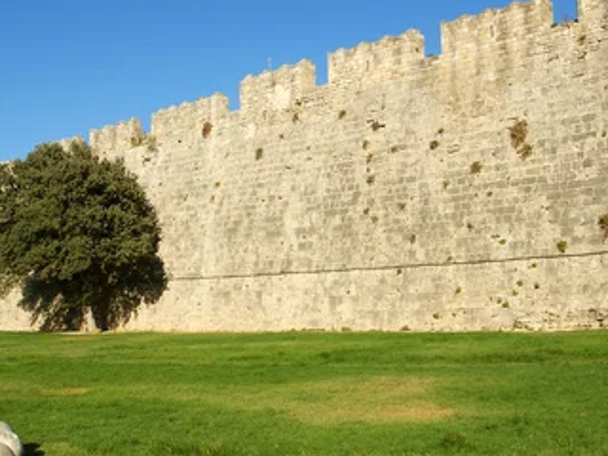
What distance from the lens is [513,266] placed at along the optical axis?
21.7 m

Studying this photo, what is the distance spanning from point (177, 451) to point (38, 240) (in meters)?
24.9

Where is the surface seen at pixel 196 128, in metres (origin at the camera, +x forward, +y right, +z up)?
(31.62, -3.82, 3.55)

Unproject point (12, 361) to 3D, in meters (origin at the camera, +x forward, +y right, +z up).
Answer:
(19.27, -6.38, -2.93)

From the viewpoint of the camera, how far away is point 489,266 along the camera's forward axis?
72.7 feet

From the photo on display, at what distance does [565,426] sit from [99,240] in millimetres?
24518

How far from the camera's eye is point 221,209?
29943 mm

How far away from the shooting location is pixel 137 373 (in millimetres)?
16029

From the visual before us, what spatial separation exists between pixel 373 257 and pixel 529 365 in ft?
34.7

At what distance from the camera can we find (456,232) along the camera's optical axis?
22943mm

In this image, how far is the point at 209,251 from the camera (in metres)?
30.1

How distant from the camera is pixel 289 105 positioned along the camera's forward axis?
28.3 m

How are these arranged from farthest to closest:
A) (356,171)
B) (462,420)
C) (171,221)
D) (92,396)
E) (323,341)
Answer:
(171,221) → (356,171) → (323,341) → (92,396) → (462,420)

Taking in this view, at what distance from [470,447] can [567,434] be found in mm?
1027

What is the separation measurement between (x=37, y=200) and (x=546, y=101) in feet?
61.0

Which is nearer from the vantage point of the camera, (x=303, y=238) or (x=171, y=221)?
(x=303, y=238)

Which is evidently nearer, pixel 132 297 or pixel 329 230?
pixel 329 230

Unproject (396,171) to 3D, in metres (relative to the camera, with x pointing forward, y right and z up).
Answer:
(24.75, 2.53, 1.55)

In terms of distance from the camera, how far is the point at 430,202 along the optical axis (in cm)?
2370

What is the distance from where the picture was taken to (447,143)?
23643mm

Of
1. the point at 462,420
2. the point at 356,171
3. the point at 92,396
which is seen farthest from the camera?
the point at 356,171

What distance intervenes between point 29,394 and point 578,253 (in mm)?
12773

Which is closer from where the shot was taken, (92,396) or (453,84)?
(92,396)
